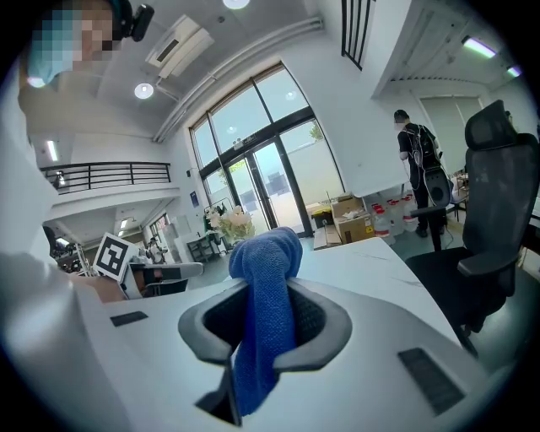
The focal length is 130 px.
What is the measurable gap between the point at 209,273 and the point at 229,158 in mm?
2910

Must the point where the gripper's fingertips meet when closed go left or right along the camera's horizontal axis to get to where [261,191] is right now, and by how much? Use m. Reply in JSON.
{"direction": "left", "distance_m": 0.140}

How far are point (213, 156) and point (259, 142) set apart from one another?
1497 mm

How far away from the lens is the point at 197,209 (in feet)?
11.848

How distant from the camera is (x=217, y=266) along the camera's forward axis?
2922 millimetres

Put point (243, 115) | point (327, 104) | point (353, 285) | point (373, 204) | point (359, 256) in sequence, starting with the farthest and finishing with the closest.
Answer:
1. point (243, 115)
2. point (327, 104)
3. point (373, 204)
4. point (359, 256)
5. point (353, 285)

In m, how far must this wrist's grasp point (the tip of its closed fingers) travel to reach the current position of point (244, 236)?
0.389

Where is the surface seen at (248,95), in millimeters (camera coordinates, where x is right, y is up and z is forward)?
(-528, 3195, 2696)

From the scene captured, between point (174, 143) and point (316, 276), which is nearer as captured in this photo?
point (316, 276)

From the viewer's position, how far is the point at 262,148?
9.427 feet

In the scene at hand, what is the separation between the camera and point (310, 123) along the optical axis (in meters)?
2.379

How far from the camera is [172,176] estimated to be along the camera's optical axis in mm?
3841

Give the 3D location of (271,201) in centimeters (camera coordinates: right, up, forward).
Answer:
(7.7, 29.8, 302.7)

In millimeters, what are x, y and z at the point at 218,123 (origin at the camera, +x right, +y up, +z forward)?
(-1483, 2680, 3183)

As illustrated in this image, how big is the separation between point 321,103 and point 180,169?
14.230 feet

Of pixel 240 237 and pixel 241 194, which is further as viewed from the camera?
pixel 241 194

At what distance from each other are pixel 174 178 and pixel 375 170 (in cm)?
560.4

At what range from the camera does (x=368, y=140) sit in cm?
174.6

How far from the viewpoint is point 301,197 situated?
2.722m

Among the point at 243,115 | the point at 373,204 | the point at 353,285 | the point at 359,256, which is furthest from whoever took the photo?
the point at 243,115

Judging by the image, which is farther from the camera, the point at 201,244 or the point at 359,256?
the point at 201,244

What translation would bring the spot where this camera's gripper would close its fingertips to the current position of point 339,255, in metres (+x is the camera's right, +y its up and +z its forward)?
(0.288, -0.111, 0.343)

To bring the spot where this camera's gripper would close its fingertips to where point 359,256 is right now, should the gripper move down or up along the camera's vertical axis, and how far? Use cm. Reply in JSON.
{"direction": "down", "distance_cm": 10.1}

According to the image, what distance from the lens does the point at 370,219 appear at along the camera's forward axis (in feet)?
4.665

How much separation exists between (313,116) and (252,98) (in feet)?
5.672

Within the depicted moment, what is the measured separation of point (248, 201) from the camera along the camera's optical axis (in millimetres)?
3236

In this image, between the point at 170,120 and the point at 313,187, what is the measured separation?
4922mm
